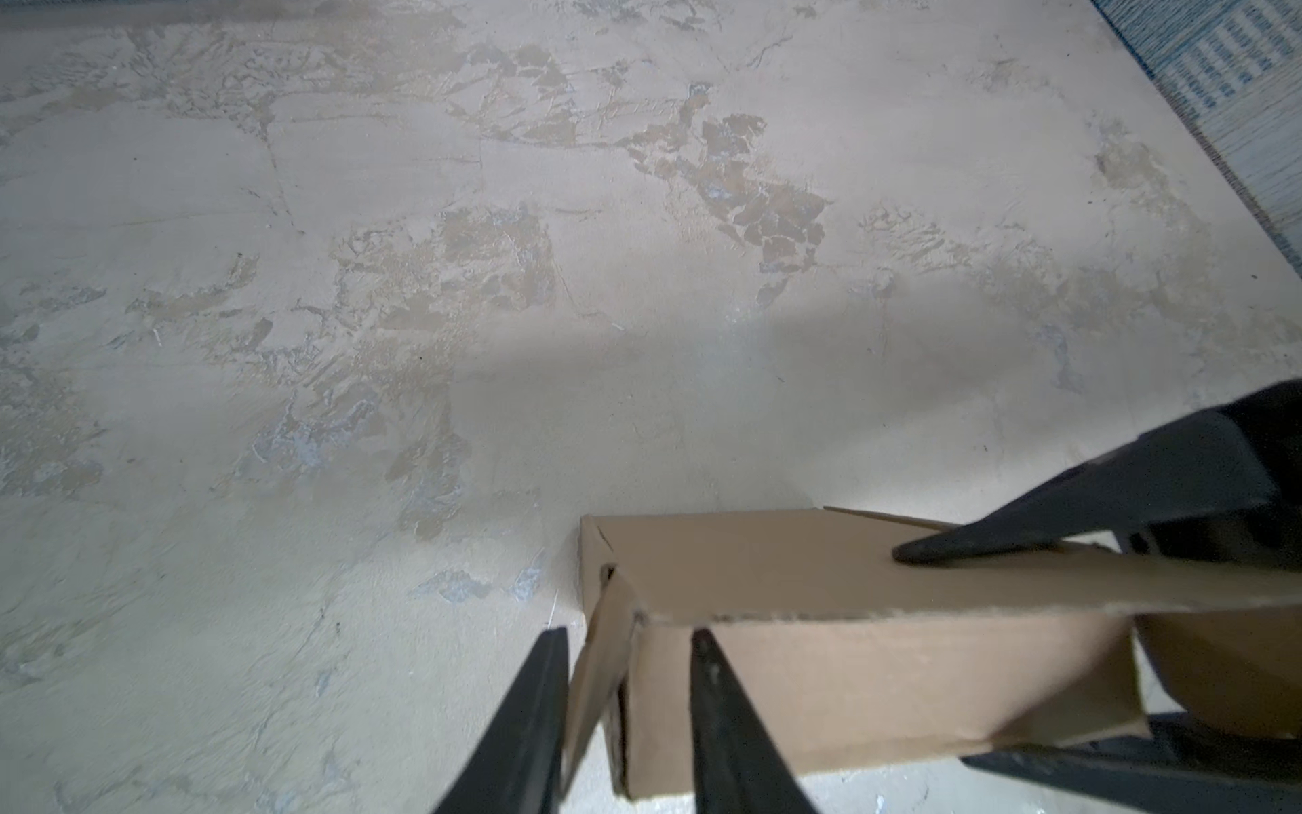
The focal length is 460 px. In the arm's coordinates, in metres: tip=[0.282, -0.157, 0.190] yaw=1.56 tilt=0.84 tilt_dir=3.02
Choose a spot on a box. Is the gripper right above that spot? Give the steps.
Box: at (892, 663)
Going straight down, the gripper lands at: (620, 655)
Gap right in the picture ≈ 0.073 m
Gap up in the picture ≈ -0.006 m
Picture right, in the arm's axes = (cos(yaw), sin(yaw)) = (cos(1.56), sin(1.56)) = (0.011, 1.000)
Picture up, in the arm's axes = (-sin(yaw), cos(yaw)) = (-1.000, 0.011)
Move = gap right × picture right + gap up × picture up = 0.073 × (0.011, 1.000) + (-0.006) × (-1.000, 0.011) = (0.007, 0.073) m
Goal = tip + move = (0.282, -0.157) + (0.007, 0.073) = (0.289, -0.084) m
Distance to move = √(0.007² + 0.073²) = 0.073 m
Lined up (within 0.02 m)? 0.073 ≥ 0.02, so no
